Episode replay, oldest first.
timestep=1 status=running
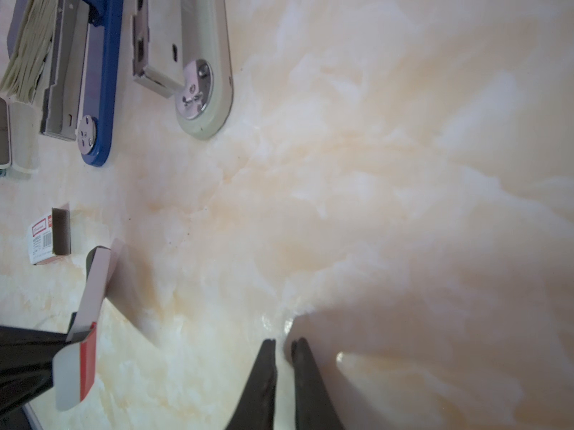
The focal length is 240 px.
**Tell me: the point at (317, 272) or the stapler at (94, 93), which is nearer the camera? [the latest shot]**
the point at (317, 272)

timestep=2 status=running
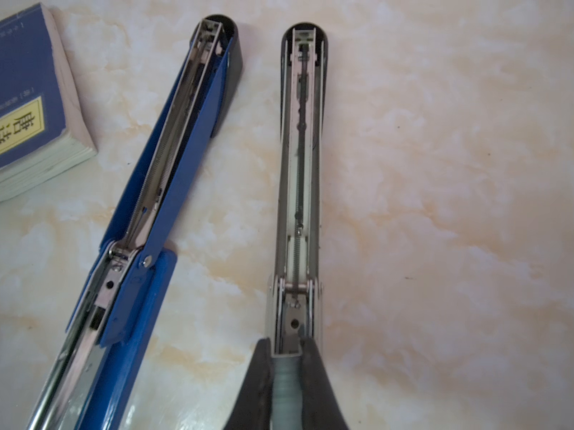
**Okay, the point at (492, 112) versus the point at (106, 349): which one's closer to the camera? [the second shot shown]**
the point at (106, 349)

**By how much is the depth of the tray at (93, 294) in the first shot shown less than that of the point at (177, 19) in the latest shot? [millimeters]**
52 mm

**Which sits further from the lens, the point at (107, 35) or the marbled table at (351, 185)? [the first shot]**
the point at (107, 35)

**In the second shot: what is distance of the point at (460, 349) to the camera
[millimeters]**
130 mm

